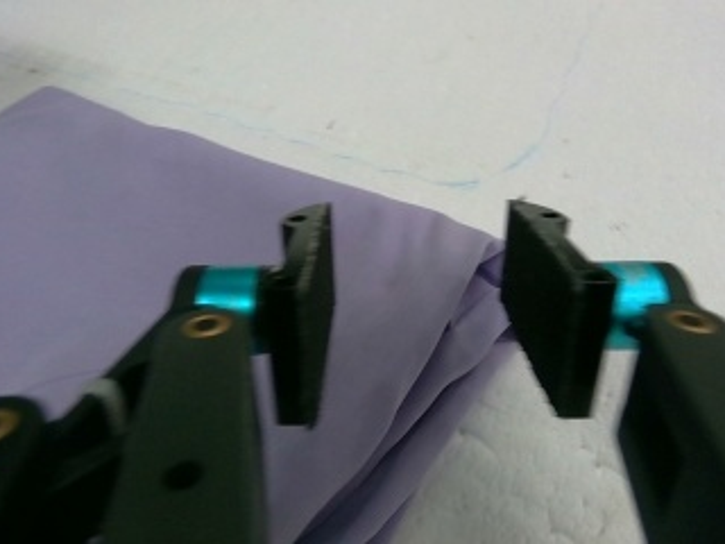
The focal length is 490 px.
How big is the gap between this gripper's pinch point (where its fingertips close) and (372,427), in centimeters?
3.1

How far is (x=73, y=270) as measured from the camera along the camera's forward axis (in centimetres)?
15.2

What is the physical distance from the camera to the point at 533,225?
9.4 cm

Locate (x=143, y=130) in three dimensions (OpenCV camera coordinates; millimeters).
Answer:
(-83, -54, 190)

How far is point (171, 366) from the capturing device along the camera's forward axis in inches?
2.61

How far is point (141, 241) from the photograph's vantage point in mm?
157

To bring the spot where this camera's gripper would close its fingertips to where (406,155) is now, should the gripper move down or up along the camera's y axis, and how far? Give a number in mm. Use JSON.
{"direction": "up", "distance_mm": 49}

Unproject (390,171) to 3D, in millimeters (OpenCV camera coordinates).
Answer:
(10, -36, 176)

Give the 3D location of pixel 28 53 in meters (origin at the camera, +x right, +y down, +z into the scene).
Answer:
(-0.164, -0.108, 0.247)

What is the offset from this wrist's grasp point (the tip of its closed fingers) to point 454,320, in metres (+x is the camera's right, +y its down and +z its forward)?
(0.012, 0.007, 0.019)

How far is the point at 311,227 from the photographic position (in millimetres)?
100

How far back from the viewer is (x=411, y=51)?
0.211 m

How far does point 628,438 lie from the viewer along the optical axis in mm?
74

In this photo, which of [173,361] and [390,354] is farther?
[390,354]

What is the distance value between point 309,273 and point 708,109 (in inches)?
6.74

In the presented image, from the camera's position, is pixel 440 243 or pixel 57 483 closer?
pixel 57 483

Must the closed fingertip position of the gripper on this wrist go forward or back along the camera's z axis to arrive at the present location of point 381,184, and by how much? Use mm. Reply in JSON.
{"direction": "forward", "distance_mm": 61}

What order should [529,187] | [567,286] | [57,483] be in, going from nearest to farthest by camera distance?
[57,483] < [567,286] < [529,187]

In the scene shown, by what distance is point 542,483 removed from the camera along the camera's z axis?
0.117m

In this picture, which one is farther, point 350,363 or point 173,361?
point 350,363

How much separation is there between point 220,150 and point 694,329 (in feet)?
0.526

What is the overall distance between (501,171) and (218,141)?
10.9 centimetres

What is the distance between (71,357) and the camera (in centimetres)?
13.1

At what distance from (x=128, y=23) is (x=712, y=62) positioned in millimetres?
266

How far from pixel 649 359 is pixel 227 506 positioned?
0.059 meters

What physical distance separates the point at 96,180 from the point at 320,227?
113mm

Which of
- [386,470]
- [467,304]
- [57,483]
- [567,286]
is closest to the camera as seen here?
[57,483]
